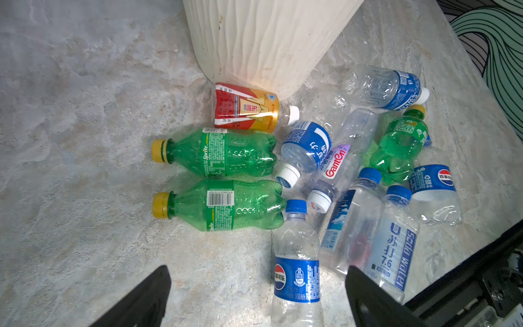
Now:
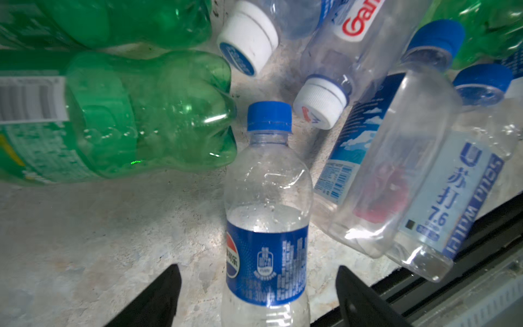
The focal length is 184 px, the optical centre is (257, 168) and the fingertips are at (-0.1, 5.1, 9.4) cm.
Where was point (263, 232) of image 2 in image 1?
[298, 259]
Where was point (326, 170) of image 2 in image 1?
[326, 235]
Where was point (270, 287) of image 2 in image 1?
[302, 290]
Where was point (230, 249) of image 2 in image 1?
[279, 272]
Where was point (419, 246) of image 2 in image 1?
[381, 279]
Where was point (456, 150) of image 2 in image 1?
[387, 226]
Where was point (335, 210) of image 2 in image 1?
[331, 255]
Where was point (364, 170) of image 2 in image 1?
[343, 234]
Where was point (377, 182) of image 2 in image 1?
[350, 240]
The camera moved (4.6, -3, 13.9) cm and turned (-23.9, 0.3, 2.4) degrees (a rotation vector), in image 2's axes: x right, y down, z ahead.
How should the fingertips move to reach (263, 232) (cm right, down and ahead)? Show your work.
Same point in image 1: (298, 259)
Lens distortion: small, but non-square pixels can throw off triangulation
Depth ≈ 10.2 cm
Right of the camera ≈ 0.3 cm
Down from the camera ≈ 3.4 cm
From the fingertips = (right, down, depth) − fingertips = (0.3, 3.4, 10.2) − (-0.1, 5.1, 9.4) = (0.4, -1.7, 0.8) cm
Between the fingers? maybe
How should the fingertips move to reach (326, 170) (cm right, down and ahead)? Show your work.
Same point in image 1: (326, 235)
Lens distortion: small, but non-square pixels can throw off triangulation
Depth ≈ 14.5 cm
Right of the camera = (x − centre x) × depth / focal length = (326 − 257) × 14.5 / 184 = 5.4 cm
Down from the camera = (y − centre y) × depth / focal length = (170 − 168) × 14.5 / 184 = 0.2 cm
From the fingertips = (right, down, depth) − fingertips = (5.4, 0.2, 14.5) − (-0.1, 5.1, 9.4) = (5.5, -4.9, 5.1) cm
Between the fingers? no
